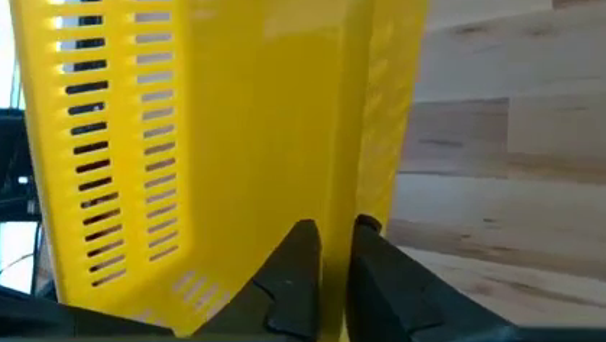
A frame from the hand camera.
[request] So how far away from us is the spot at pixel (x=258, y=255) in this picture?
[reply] 7.7 in.
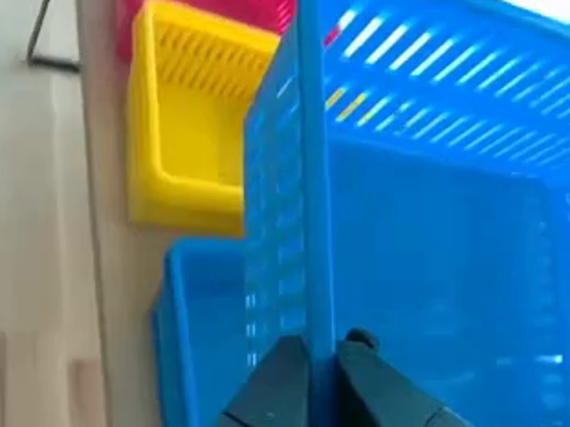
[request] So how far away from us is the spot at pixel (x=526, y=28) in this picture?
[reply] 6.8 in.
